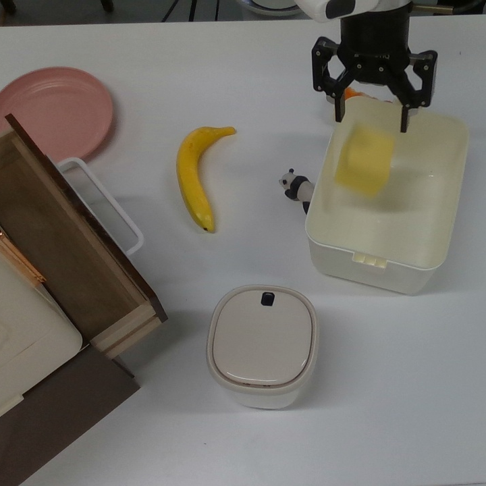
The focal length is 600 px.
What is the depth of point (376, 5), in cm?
59.3
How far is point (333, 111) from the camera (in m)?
0.756
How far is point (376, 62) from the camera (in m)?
0.678
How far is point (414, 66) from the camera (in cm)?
67.6
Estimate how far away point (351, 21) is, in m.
0.625
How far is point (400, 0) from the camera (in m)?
0.596
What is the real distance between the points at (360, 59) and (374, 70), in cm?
2.1
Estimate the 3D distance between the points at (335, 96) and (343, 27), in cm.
10.4
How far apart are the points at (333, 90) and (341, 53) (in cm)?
5.2
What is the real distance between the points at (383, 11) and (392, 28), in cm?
2.2
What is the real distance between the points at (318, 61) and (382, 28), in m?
0.104
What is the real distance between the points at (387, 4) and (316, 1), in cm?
7.4
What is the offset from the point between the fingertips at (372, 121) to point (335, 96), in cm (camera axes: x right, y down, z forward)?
-4.6, -2.5, -2.8
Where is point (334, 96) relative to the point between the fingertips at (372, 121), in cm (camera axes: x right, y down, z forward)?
-4.8, -2.6, -2.8
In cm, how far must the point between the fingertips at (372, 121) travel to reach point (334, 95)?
6.3
